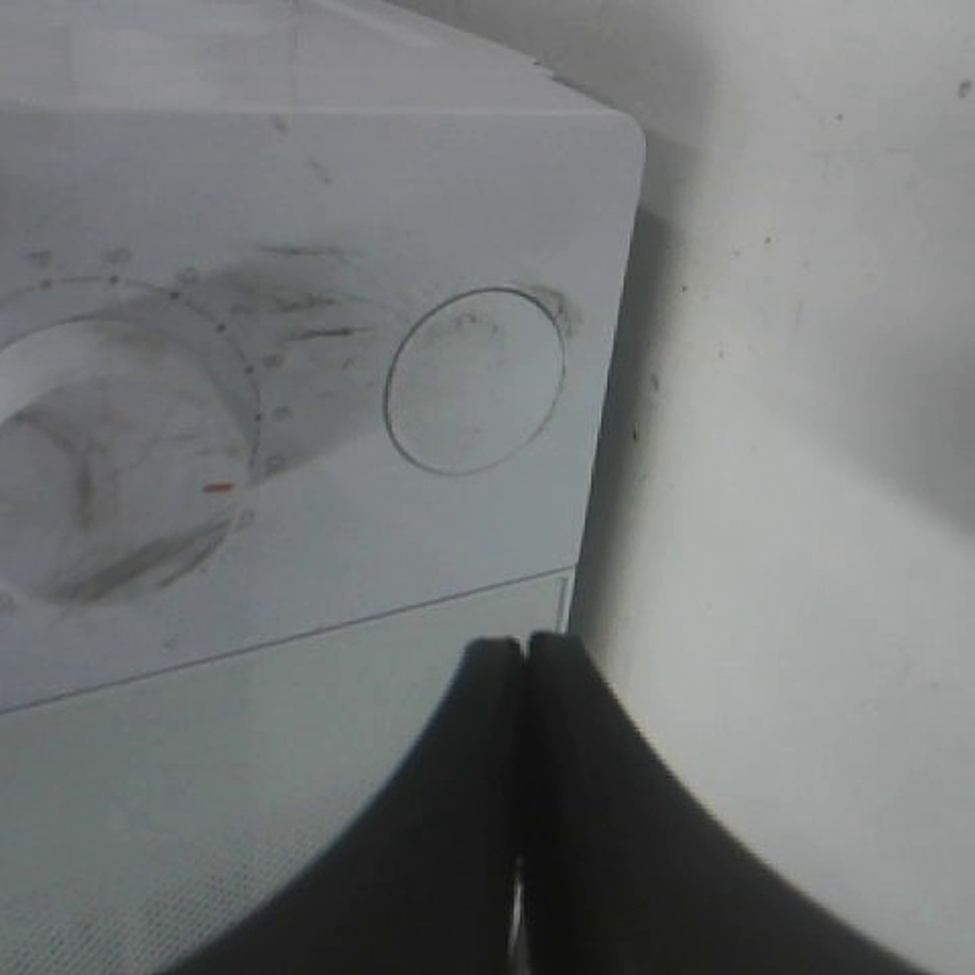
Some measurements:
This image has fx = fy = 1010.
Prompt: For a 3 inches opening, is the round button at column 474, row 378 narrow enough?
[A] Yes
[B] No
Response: A

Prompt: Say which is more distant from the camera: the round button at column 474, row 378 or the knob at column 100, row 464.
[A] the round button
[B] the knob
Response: A

